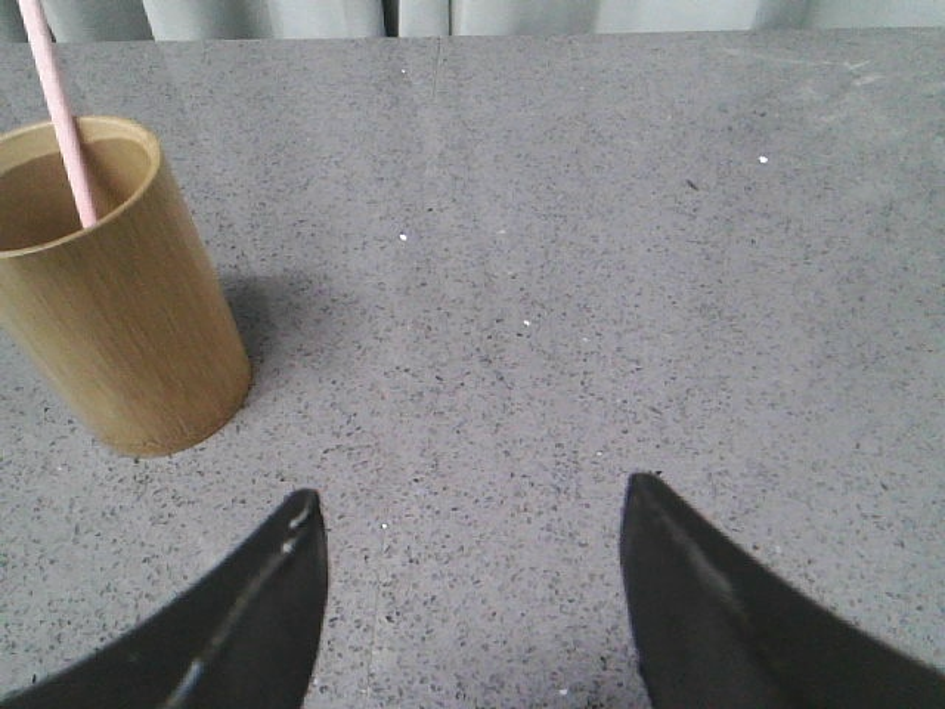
1. Would at least one of these be false in the camera view: 'the cup is left of the gripper', 'the gripper is right of the cup'?
no
2. Suppose the picture is rotated 180 degrees. Which side of the gripper would the cup then be on, left or right?
right
